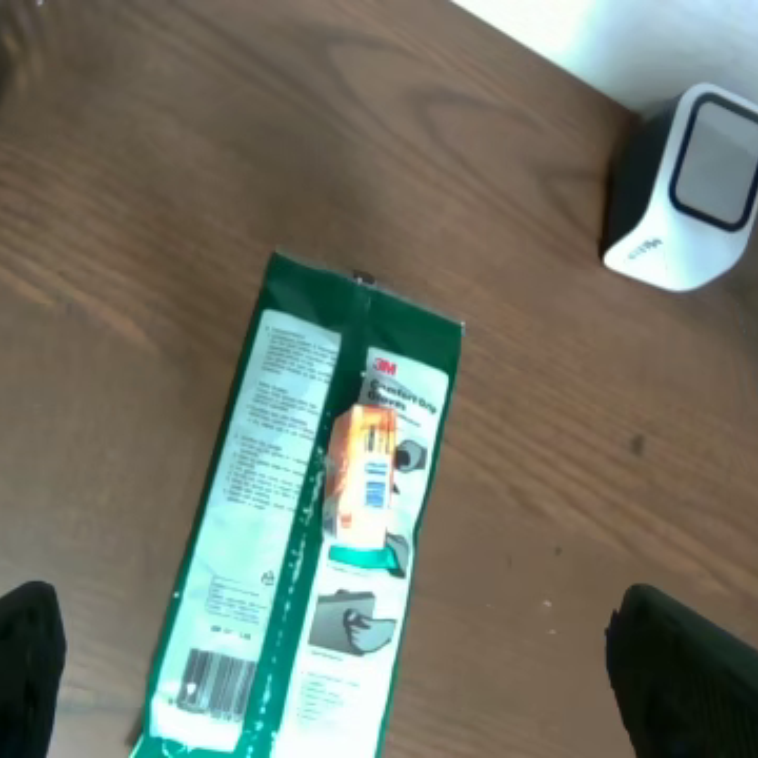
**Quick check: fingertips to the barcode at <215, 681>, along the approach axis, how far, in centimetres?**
18.0

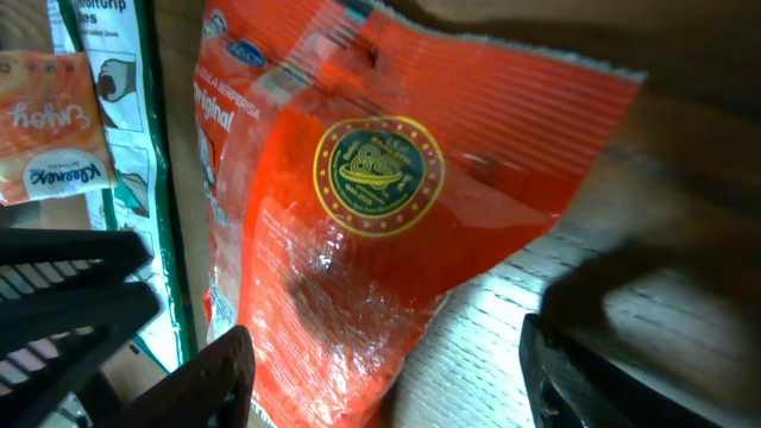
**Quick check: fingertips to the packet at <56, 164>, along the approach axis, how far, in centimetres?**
11.9

